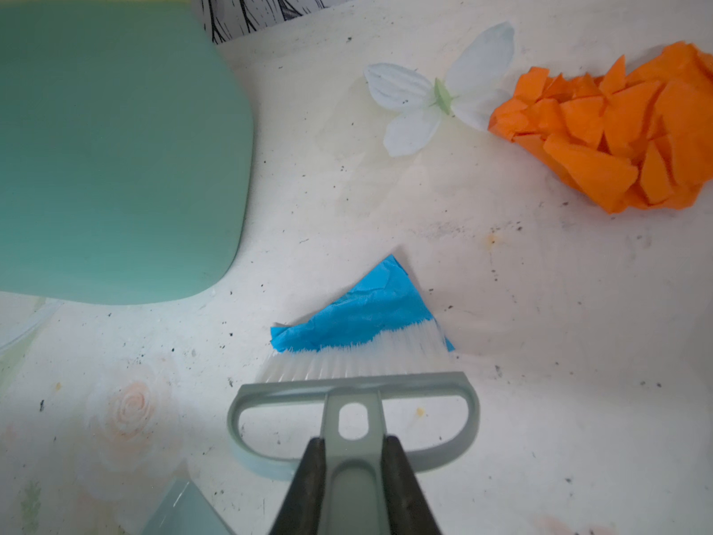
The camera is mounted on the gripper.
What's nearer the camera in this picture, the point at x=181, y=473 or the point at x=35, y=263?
point at x=35, y=263
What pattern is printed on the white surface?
Pale flowers
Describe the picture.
A gripper holds a grey-green brush with white bristles against a blue scrap on a speckled white surface, with a crumpled orange piece and a teal object nearby.
